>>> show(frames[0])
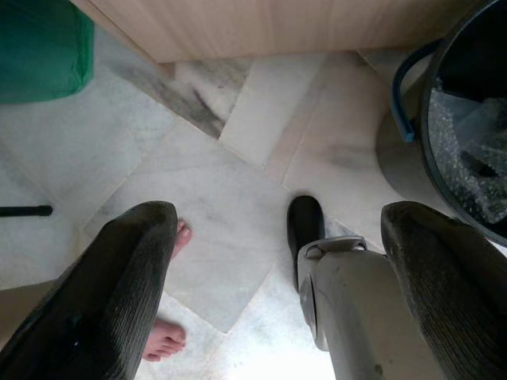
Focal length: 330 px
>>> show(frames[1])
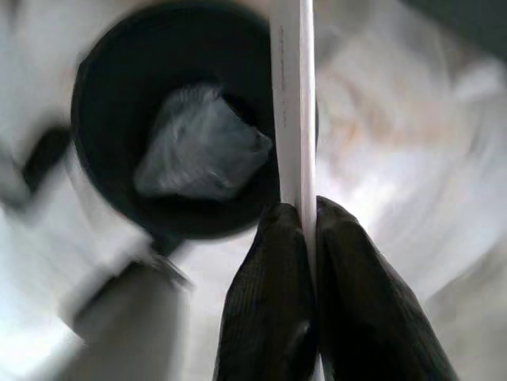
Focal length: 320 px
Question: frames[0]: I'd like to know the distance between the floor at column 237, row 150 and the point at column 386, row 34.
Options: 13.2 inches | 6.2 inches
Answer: 13.2 inches

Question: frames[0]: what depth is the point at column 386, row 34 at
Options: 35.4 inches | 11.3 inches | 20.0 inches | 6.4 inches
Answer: 20.0 inches

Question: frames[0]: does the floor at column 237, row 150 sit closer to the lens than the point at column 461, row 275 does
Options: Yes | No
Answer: No

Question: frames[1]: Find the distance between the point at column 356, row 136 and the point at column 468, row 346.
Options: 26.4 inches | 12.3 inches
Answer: 26.4 inches

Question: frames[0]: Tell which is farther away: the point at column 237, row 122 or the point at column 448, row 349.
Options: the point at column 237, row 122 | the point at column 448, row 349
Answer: the point at column 237, row 122

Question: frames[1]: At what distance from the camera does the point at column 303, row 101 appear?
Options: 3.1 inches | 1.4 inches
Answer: 3.1 inches

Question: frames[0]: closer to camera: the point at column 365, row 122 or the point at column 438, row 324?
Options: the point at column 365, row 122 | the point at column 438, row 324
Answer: the point at column 438, row 324

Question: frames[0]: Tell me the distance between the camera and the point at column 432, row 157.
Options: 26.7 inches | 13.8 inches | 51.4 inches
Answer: 13.8 inches

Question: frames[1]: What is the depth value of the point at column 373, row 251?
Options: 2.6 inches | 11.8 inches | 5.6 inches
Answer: 2.6 inches

